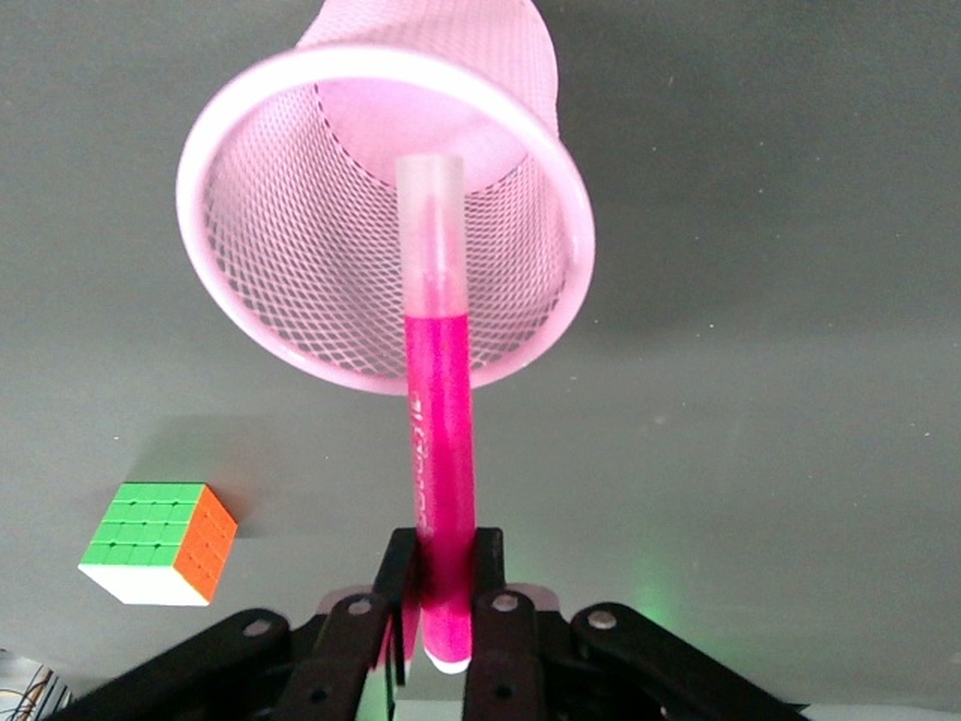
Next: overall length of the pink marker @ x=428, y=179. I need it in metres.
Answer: 0.130
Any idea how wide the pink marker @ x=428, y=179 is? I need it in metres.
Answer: 0.014
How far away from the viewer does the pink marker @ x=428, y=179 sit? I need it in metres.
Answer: 0.123
